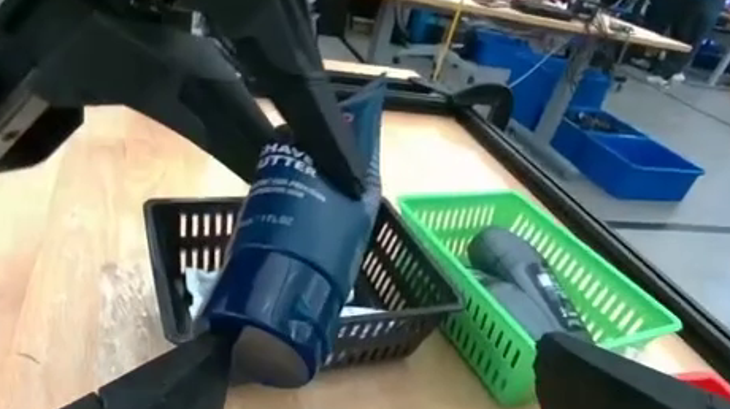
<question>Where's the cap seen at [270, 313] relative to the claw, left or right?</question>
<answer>left</answer>
